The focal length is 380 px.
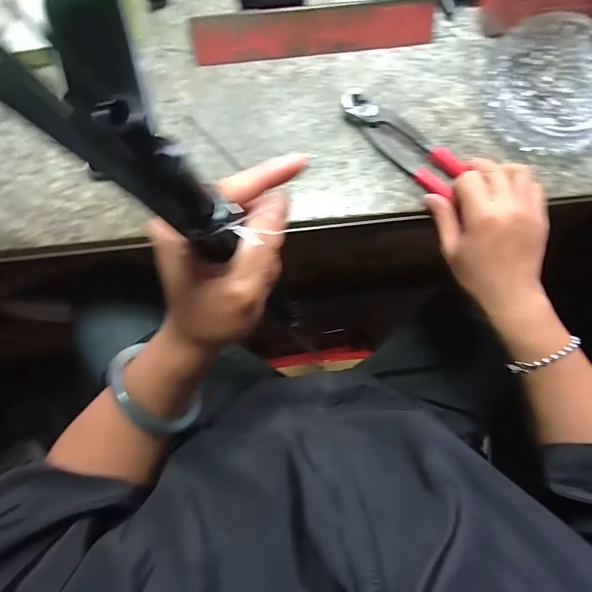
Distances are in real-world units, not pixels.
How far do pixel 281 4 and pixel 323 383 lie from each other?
1.268ft

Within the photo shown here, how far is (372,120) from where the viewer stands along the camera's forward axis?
14.01 inches

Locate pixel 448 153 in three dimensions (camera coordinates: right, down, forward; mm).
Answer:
(144, -133, 353)

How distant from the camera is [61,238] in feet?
1.208

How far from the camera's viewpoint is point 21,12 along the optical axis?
1.235 feet

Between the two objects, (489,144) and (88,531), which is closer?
(88,531)

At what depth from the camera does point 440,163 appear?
35.4 cm

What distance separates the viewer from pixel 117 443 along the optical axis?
271 millimetres

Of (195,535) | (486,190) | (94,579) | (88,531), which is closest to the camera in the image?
(94,579)

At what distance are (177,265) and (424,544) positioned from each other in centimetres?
21.7

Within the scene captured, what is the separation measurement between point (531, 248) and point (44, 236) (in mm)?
432

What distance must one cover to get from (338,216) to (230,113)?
145 mm

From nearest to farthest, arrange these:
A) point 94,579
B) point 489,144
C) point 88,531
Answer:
1. point 94,579
2. point 88,531
3. point 489,144

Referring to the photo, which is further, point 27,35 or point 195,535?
point 27,35

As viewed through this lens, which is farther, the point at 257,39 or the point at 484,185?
the point at 257,39

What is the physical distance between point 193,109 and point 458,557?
0.421 meters

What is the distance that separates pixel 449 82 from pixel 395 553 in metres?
0.403

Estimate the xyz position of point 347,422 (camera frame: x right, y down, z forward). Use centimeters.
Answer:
(5.1, 12.4, 35.8)

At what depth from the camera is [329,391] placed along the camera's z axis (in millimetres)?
408

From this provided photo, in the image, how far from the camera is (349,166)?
36.5 centimetres

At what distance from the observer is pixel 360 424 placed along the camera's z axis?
353 millimetres

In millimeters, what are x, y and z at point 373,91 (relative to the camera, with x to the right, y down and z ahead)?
(76, -195, 368)

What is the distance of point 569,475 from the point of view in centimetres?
27.9
